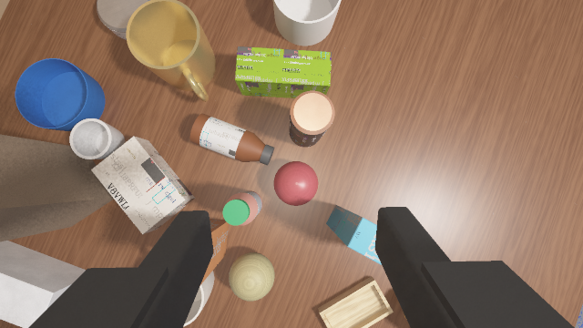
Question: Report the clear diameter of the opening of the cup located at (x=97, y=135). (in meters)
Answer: 0.05

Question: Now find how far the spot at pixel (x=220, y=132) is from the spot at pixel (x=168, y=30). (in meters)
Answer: 0.18

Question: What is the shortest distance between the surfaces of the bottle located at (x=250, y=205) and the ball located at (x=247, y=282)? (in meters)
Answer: 0.05

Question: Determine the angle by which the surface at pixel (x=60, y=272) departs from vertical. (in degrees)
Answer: 0

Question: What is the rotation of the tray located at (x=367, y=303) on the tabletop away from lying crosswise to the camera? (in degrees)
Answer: 30

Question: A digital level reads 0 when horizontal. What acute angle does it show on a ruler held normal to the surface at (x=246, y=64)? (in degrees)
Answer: 90

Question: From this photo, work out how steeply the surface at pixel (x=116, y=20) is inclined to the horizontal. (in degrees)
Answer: 0

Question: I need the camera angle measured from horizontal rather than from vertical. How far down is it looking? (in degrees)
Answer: 86

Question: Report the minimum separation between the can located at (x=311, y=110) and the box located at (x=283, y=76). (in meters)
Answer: 0.03

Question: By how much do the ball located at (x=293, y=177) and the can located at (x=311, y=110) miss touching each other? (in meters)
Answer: 0.03

